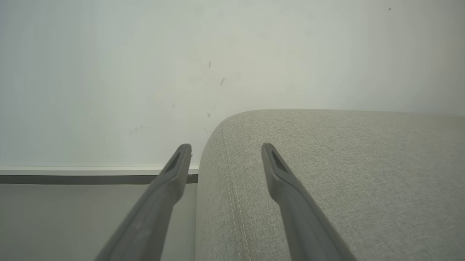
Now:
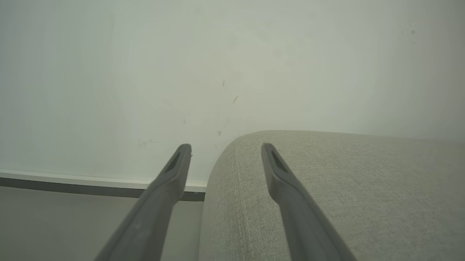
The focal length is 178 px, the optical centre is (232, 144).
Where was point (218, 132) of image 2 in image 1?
[207, 114]
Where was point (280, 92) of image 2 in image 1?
[264, 72]
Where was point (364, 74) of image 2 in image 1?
[343, 51]
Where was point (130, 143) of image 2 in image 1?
[120, 131]
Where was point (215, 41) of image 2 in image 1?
[197, 23]
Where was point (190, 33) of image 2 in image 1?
[170, 15]
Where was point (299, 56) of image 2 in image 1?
[280, 34]
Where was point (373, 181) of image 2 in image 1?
[343, 146]
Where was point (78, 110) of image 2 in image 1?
[63, 100]
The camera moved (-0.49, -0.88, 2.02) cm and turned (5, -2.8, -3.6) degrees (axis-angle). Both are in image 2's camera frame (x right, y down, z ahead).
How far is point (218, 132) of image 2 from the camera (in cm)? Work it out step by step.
Match in image 1: (207, 114)
Lens distortion: small
Without the rotation = (207, 114) rotated by (-5, 2.8, 3.6) degrees = (217, 129)
Disparity in y = 129 − 132 = -3 px, too small to triangulate
Estimated depth ≈ 45.4 cm
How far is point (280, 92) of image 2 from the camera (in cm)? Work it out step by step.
Match in image 1: (264, 72)
Lens distortion: small
Without the rotation = (264, 72) rotated by (-5, 2.8, 3.6) degrees = (276, 91)
Disparity in x = 276 − 280 = -4 px, too small to triangulate
Estimated depth ≈ 40.7 cm
